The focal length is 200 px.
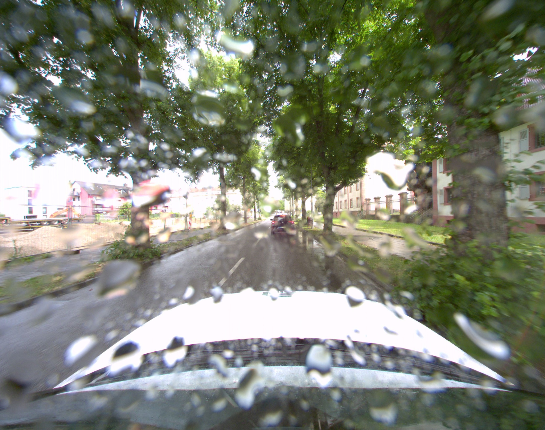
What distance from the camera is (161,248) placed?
8467mm

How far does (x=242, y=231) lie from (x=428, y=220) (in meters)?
18.8

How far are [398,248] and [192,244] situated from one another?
10.3 meters

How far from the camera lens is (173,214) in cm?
1665

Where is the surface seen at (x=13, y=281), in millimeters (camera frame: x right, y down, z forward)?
(-6621, 1683, 5146)

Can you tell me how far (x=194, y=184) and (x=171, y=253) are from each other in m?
13.2

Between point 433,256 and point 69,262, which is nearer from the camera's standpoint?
point 433,256

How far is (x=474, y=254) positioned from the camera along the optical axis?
8.62 ft

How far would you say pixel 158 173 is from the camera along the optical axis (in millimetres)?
8107

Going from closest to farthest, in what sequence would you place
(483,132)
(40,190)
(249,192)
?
(483,132) → (249,192) → (40,190)

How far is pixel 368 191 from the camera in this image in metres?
37.6

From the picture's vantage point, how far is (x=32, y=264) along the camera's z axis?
6969 millimetres

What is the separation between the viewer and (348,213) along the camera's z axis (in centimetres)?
4546

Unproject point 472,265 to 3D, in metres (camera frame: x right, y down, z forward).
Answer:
(2.68, 0.69, 2.79)

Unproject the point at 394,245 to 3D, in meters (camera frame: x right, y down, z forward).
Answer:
(5.10, 1.36, 8.78)

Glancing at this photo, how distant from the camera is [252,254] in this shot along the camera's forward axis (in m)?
7.94

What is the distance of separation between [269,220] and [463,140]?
40.3 feet

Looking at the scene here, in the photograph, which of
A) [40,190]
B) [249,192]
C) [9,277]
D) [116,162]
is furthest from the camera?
[40,190]

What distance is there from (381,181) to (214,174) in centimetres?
3004

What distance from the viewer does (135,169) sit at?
7.45 m

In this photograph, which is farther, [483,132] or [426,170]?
[426,170]

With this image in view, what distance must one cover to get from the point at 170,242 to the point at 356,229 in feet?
45.4

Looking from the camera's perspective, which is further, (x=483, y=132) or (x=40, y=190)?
(x=40, y=190)
